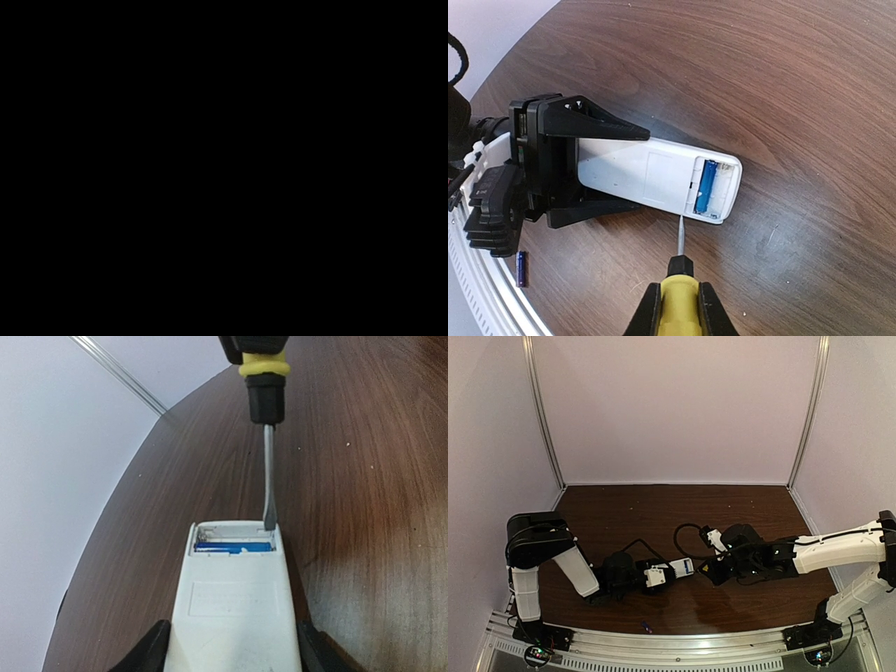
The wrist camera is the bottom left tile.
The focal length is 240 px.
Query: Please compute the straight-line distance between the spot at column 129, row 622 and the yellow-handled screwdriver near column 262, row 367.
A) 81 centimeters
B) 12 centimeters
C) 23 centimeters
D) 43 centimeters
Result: C
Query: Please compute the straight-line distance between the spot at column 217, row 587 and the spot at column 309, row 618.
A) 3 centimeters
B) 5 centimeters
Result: B
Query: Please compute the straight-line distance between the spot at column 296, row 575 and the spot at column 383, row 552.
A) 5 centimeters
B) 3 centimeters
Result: A
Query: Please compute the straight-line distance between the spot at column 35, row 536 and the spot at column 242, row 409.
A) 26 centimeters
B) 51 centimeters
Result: B
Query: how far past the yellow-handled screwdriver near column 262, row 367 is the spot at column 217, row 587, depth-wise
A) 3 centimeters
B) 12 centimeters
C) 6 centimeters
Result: A
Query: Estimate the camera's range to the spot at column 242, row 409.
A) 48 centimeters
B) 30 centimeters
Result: B
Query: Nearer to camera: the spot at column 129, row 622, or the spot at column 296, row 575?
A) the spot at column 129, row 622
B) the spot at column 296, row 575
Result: B
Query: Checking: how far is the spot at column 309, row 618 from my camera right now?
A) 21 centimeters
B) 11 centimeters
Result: B
